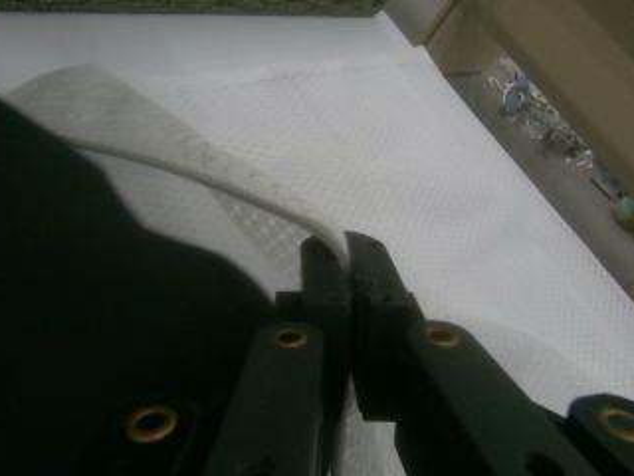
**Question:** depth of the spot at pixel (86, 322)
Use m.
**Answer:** Roughly 0.177 meters.

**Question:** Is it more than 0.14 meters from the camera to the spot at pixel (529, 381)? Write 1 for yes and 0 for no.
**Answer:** 1

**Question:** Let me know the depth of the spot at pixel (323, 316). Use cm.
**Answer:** Roughly 7.9 centimeters.

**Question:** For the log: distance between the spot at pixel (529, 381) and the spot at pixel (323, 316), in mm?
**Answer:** Roughly 253 millimeters.

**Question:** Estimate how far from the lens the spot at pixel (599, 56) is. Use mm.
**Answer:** Roughly 1835 millimeters.

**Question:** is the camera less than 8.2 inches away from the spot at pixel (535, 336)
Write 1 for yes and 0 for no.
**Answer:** 0

